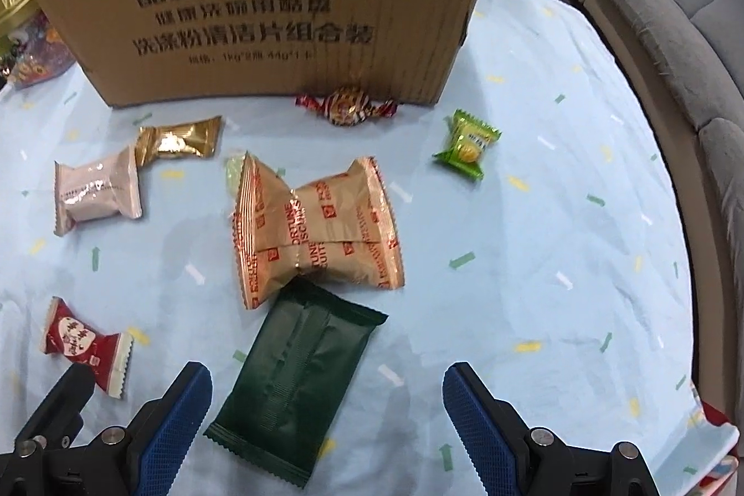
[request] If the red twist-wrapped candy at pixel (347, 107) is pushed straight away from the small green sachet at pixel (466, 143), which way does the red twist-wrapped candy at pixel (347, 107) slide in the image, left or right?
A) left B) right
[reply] A
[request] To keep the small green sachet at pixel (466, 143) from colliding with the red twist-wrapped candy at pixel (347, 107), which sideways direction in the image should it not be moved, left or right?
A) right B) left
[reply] B
